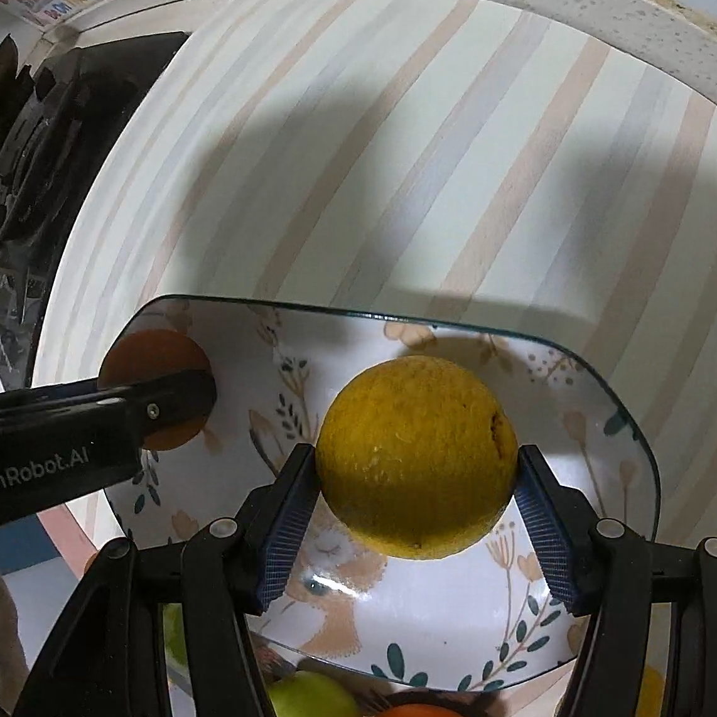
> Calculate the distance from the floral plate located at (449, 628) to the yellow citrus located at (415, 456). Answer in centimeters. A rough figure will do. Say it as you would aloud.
Eleven centimetres
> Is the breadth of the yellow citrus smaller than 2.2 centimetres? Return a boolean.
False
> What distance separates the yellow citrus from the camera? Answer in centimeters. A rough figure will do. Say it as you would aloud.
Nine centimetres
